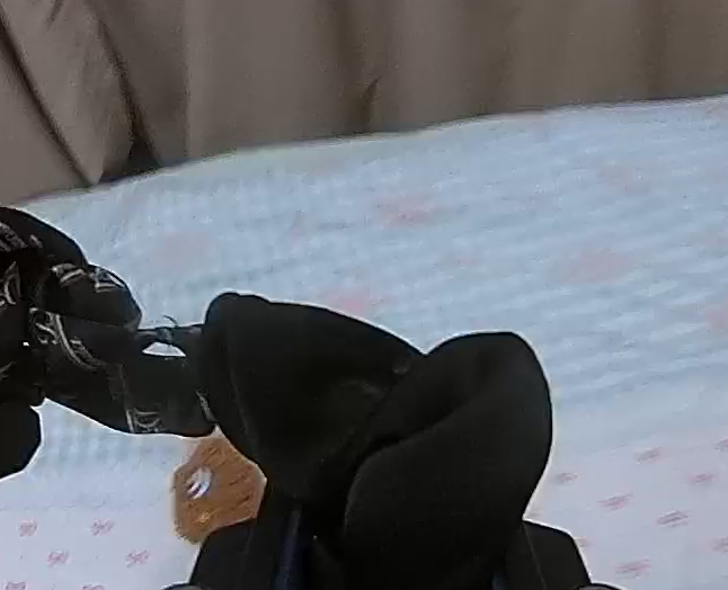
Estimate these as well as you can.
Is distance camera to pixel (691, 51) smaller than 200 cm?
Yes.

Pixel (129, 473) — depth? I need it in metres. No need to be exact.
0.45 m.

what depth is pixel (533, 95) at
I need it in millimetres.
776 mm.

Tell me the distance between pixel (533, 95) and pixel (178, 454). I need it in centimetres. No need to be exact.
57 cm.

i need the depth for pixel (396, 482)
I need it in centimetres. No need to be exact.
9 cm.

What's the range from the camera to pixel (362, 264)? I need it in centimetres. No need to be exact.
57 cm.

